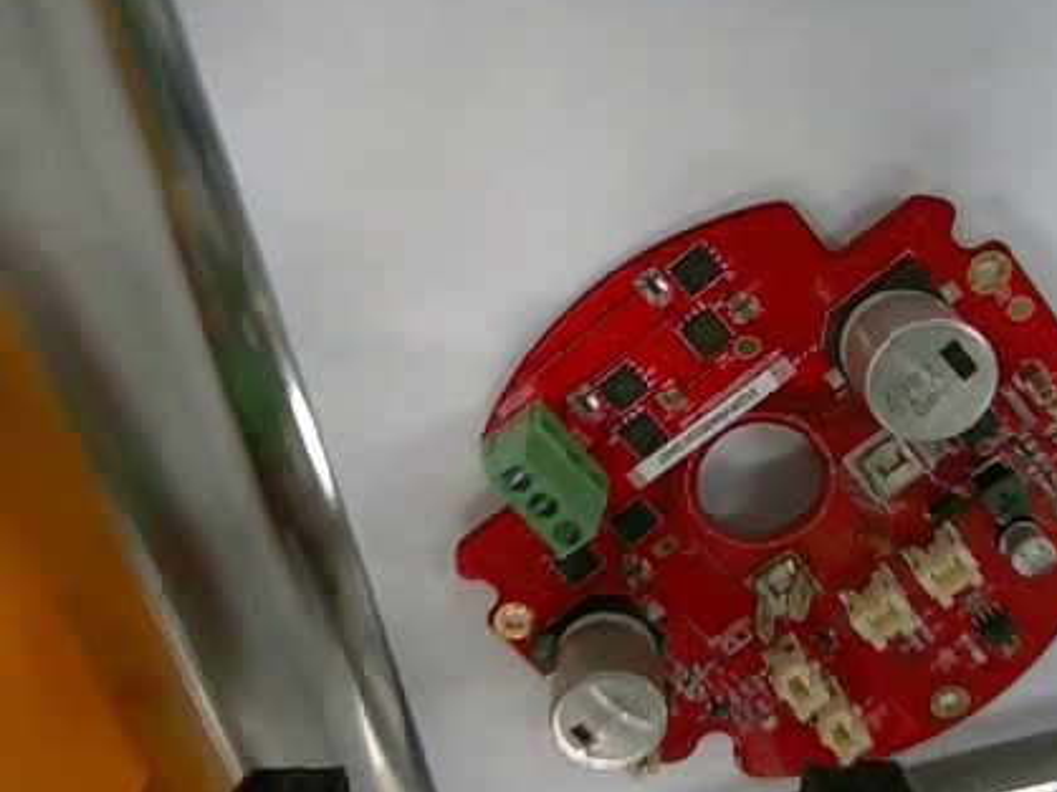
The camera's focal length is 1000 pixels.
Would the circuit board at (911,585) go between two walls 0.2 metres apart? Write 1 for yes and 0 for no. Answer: 1
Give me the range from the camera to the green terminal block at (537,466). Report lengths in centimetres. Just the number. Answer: 12.7
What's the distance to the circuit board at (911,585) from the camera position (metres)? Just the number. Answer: 0.146
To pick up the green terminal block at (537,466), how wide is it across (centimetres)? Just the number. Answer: 1.9
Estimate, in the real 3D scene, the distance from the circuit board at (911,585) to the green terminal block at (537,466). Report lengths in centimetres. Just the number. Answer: 6.1
